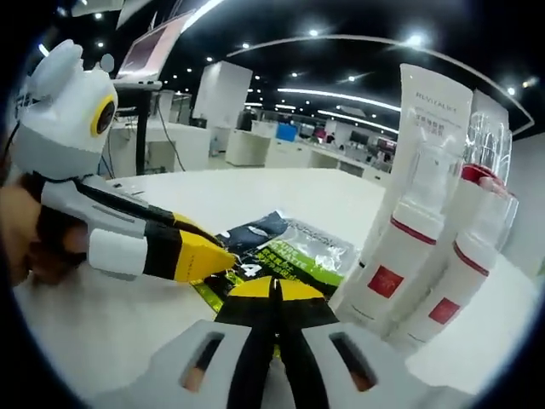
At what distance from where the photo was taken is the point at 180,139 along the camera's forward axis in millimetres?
1570

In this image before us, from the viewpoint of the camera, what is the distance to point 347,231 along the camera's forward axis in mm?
273

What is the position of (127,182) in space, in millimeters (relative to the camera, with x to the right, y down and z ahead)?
(-244, -31, 222)

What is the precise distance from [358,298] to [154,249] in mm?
119

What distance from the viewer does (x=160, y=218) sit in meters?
0.108

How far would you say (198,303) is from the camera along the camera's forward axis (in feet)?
0.335

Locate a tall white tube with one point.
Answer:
[426,128]

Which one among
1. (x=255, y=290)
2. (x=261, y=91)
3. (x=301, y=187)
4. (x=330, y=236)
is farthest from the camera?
(x=261, y=91)

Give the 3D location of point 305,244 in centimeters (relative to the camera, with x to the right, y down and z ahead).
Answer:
(3.5, 5.1, 20.8)

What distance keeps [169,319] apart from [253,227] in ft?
0.475

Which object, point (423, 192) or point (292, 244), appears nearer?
point (423, 192)

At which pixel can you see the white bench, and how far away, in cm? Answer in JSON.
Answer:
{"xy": [255, 192], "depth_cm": 32.5}

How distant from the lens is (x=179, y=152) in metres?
1.617

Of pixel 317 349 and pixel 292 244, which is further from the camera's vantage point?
pixel 292 244

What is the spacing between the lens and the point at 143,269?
76mm

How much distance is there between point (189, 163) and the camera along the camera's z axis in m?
1.755

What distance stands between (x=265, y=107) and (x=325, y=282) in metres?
5.623

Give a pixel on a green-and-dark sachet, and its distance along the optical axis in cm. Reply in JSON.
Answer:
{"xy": [284, 250], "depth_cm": 18.6}

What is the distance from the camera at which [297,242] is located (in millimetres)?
208

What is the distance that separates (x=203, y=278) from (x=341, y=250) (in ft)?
0.555
